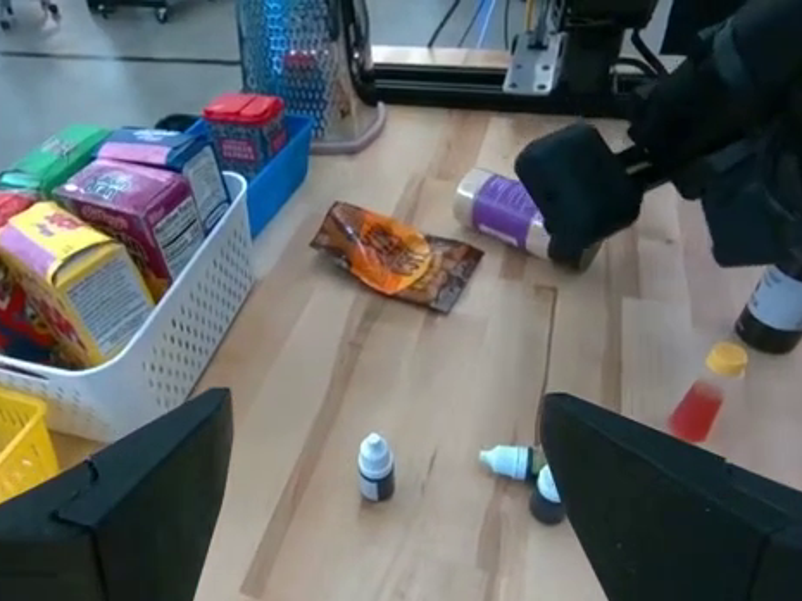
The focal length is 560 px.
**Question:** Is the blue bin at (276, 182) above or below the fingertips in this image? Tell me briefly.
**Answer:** In the image, the blue bin at (276, 182) is above the fingertips.

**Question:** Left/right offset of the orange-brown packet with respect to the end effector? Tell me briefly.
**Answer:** It comes to 4.5 centimetres right.

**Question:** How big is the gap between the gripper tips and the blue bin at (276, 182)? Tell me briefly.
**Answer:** It measures 40.9 centimetres.

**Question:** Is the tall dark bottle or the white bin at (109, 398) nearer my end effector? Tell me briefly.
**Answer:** The nearer one: the white bin.

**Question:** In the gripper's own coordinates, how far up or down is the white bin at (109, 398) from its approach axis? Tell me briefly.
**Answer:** Go 8.7 centimetres down.

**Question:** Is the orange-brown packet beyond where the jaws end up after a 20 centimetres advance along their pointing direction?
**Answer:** yes

